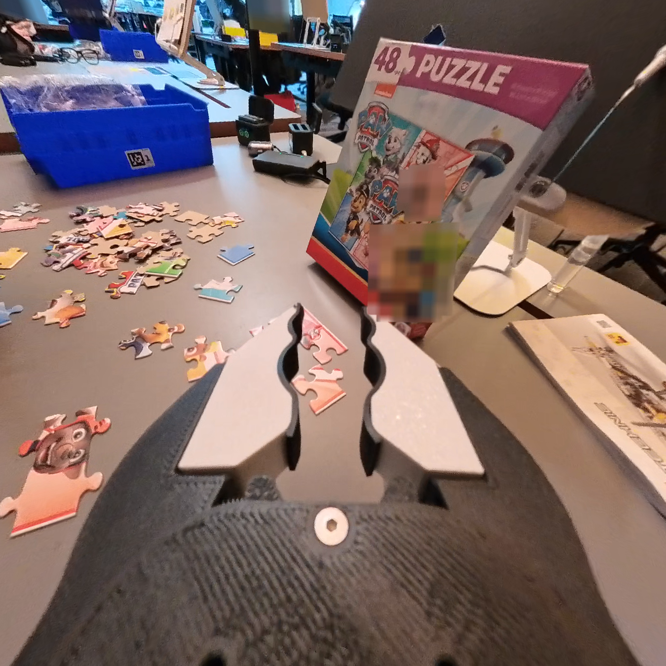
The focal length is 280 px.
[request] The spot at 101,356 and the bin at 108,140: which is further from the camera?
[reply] bin at 108,140
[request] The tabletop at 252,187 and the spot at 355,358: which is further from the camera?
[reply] tabletop at 252,187
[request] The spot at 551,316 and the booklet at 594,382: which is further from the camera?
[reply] spot at 551,316
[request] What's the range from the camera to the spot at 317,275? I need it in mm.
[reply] 354
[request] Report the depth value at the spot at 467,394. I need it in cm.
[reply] 8.3
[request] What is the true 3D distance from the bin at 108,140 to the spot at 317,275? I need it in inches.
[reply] 17.3
